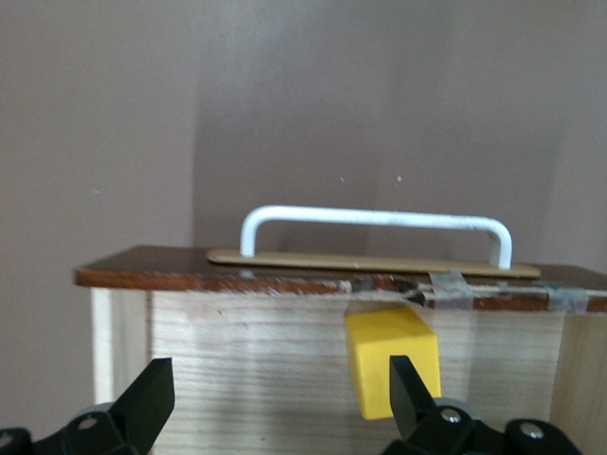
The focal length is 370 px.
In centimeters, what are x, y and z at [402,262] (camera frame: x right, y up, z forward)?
(6.1, -2.1, 23.0)

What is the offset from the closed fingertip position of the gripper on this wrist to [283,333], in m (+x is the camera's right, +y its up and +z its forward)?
(-0.005, -0.014, 0.097)

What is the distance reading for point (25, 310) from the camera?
1.209 ft

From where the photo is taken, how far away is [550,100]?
0.346m

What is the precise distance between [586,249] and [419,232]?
180 millimetres

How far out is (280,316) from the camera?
259 millimetres

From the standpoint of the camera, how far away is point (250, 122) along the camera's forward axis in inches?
13.40

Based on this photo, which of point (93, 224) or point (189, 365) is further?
point (93, 224)

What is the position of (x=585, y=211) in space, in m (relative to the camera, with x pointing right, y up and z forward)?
(0.285, 0.017, 0.370)

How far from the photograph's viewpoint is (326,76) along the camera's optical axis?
33.4 cm

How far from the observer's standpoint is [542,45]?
0.335 m

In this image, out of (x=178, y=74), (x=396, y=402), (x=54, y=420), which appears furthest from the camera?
(x=54, y=420)

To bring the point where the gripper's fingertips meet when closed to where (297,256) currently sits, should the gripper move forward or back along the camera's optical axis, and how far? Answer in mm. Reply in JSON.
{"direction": "forward", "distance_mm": 68}

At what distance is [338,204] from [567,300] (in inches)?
8.20

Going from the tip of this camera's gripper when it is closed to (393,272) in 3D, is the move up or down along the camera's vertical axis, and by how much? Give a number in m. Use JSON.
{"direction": "up", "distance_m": 0.034}

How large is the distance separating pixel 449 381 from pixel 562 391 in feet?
0.268

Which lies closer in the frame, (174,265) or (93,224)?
(174,265)

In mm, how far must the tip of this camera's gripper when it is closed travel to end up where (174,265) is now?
82

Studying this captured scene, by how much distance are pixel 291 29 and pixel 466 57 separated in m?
0.162

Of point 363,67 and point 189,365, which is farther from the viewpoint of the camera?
point 363,67

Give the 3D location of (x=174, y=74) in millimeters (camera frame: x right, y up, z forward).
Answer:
(-119, 140, 329)

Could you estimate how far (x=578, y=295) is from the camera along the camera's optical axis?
19.2 centimetres

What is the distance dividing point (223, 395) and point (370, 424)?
112mm

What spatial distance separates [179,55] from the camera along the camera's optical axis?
32.6cm

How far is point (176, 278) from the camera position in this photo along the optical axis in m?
0.183

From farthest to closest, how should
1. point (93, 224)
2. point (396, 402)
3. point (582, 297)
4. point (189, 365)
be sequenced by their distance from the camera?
point (93, 224) → point (189, 365) → point (582, 297) → point (396, 402)

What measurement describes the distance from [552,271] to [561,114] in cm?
19.4
